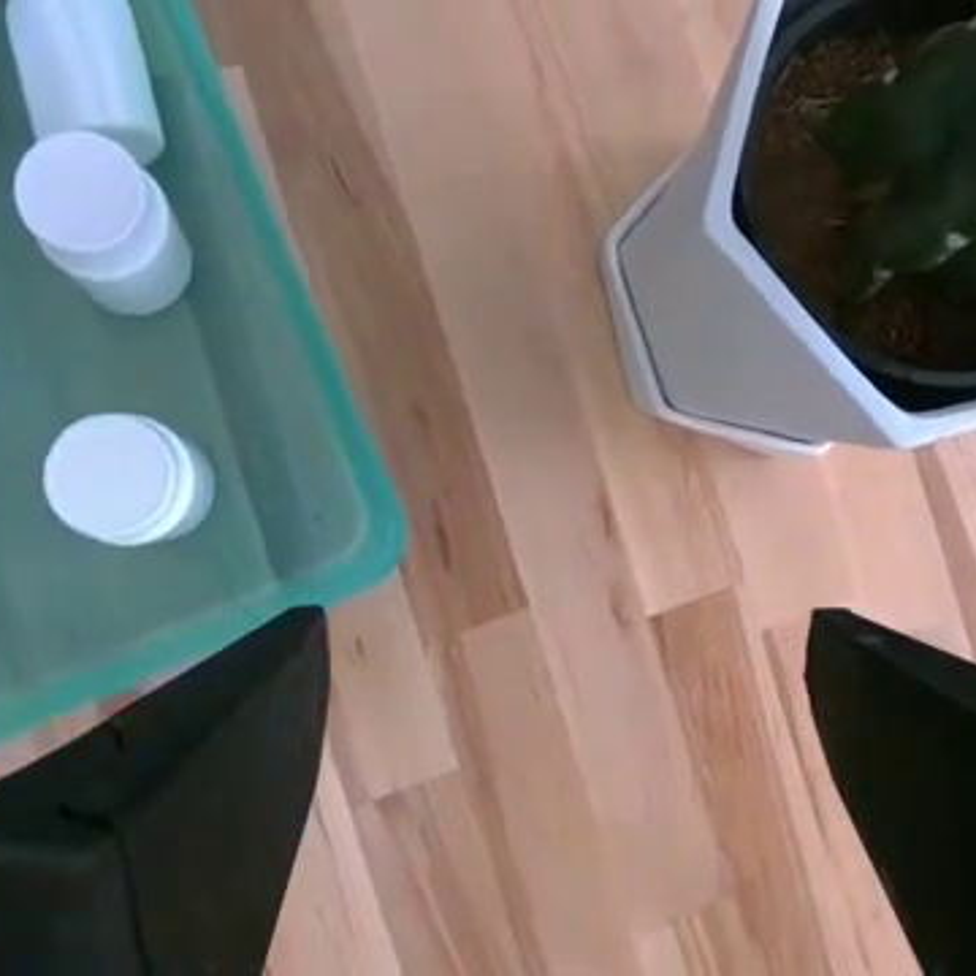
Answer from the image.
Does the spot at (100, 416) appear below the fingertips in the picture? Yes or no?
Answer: No
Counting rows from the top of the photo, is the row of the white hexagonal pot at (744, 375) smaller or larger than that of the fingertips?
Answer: Smaller
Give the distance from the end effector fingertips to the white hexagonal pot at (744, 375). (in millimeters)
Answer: 173 mm
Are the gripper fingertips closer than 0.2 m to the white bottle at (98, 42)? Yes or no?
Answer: No
